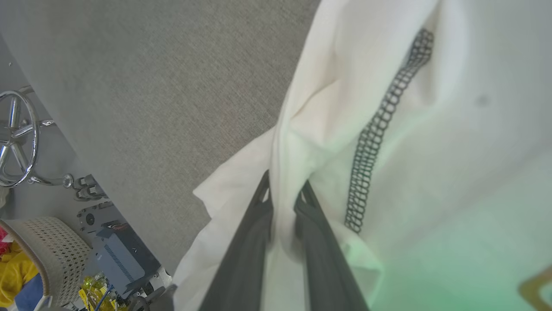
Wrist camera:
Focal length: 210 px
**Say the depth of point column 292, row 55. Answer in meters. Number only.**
0.119

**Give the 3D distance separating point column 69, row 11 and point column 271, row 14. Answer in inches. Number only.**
7.4

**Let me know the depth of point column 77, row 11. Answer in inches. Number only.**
6.7

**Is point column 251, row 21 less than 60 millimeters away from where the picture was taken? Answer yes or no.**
no

